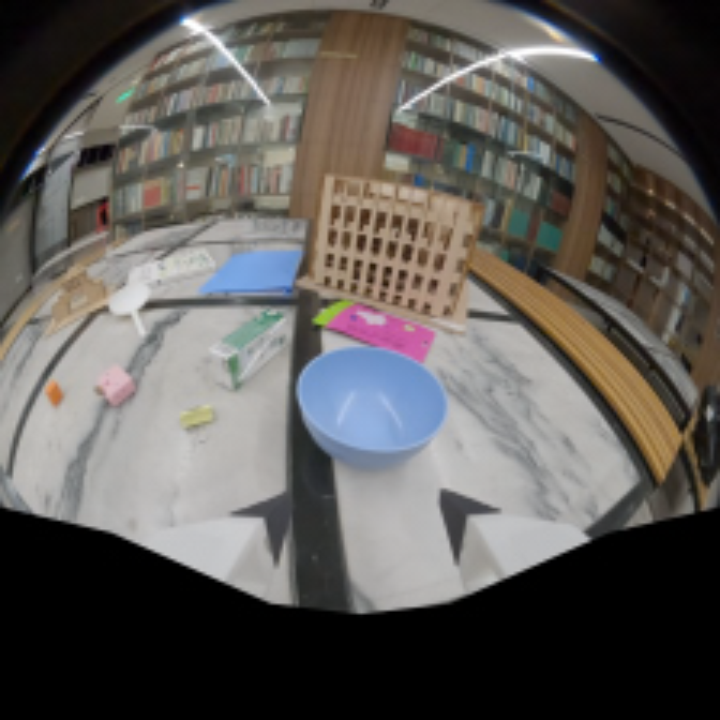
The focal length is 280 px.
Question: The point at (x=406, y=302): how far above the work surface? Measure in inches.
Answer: Its height is 1.1 inches.

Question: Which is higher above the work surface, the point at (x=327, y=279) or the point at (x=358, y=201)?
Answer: It's the point at (x=358, y=201).

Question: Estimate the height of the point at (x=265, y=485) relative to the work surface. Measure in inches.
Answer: It's 0.0 inches up.

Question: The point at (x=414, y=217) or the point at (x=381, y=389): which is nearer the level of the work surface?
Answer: The point at (x=381, y=389) is lower.

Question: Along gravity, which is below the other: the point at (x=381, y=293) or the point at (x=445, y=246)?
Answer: It's the point at (x=381, y=293).

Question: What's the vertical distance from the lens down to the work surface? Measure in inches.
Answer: The camera is at 10.0 inches.

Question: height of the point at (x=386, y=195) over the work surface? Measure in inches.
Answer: Its height is 9.4 inches.

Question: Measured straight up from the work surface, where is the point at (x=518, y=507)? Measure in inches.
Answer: Its height is 0.0 inches.

